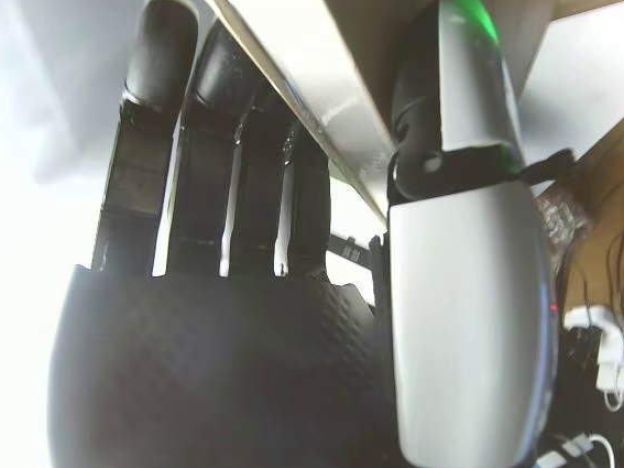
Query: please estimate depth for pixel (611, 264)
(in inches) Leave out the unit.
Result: 30.3
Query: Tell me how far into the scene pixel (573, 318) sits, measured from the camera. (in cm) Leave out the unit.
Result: 79.6
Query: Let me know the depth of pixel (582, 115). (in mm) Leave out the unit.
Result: 416
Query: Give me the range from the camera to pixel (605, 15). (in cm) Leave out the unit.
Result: 33.2
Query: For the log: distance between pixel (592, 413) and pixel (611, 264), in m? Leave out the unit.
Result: 0.390
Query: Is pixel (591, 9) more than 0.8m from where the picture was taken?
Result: no
